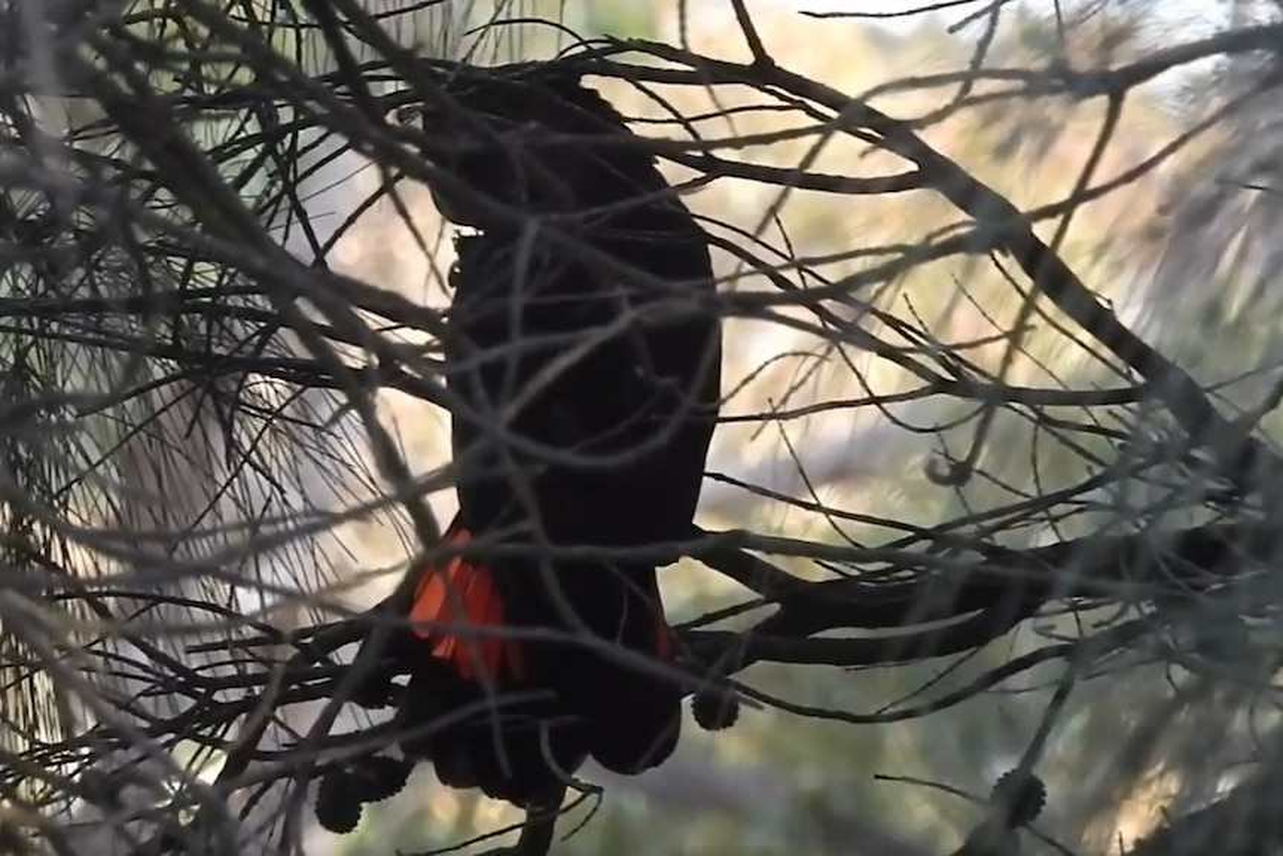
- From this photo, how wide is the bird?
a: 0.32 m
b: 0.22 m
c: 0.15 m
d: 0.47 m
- c: 0.15 m
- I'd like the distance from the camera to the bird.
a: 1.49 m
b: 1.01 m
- a: 1.49 m
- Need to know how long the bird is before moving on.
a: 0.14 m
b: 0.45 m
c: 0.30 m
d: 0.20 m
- b: 0.45 m
